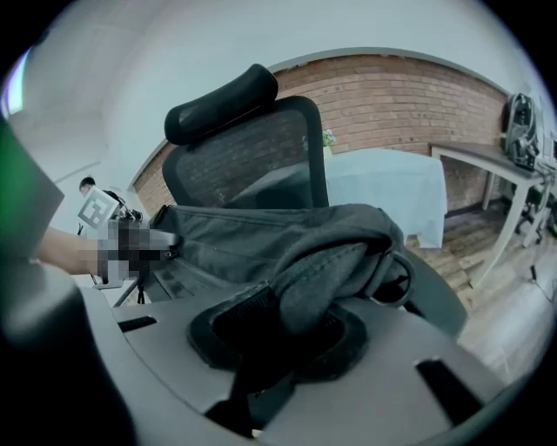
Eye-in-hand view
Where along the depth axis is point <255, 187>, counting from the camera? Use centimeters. 35.4
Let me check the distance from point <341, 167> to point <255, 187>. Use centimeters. 32.3
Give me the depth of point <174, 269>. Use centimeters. 18.4
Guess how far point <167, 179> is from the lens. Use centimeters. 35.2
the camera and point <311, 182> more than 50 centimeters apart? no
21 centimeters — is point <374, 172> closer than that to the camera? no
